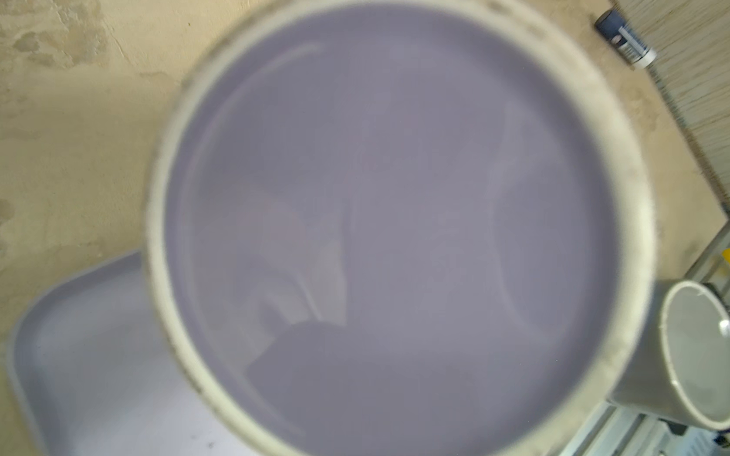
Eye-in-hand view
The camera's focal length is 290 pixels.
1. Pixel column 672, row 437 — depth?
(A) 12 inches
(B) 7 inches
(A) 12 inches
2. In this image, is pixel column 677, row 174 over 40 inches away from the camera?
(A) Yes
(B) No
(B) No
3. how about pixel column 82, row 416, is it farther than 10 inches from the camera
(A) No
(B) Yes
(A) No
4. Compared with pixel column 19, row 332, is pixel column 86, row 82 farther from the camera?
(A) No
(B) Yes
(B) Yes
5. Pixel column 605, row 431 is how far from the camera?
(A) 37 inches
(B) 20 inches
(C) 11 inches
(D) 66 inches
(C) 11 inches
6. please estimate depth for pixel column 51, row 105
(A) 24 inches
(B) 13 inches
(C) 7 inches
(C) 7 inches
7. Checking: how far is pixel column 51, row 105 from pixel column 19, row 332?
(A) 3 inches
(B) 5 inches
(B) 5 inches
